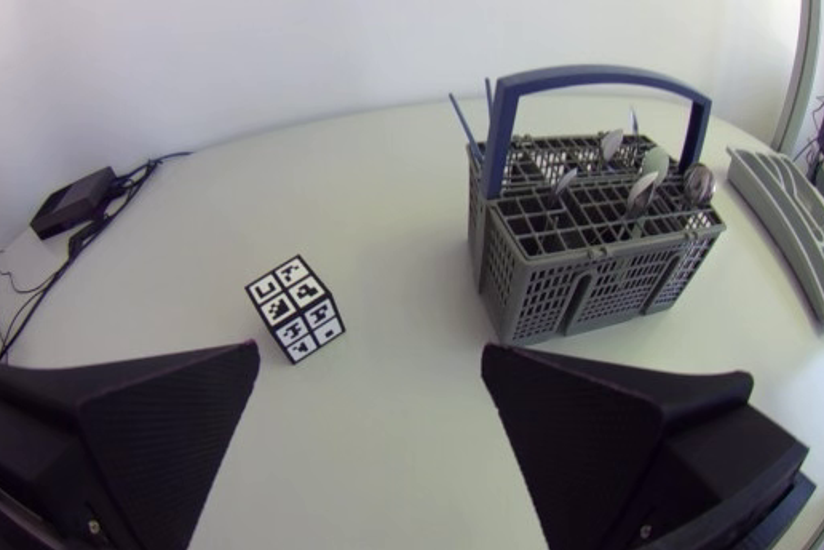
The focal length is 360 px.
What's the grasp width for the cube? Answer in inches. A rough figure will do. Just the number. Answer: 2
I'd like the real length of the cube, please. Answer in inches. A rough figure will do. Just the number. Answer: 3
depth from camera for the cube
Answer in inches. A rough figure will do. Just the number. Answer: 12
